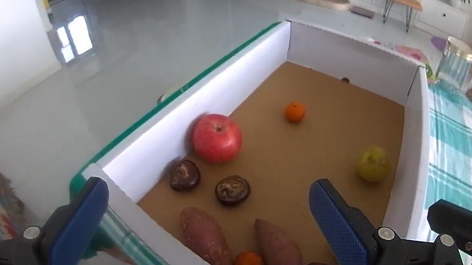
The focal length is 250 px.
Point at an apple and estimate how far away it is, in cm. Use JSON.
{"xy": [215, 134], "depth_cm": 31.6}
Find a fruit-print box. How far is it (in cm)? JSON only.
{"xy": [292, 50], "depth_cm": 51.2}
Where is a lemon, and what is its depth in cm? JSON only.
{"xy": [373, 167], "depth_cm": 27.1}
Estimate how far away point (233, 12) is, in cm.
231.8
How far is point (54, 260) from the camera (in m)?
0.05
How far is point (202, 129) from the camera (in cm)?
32.0
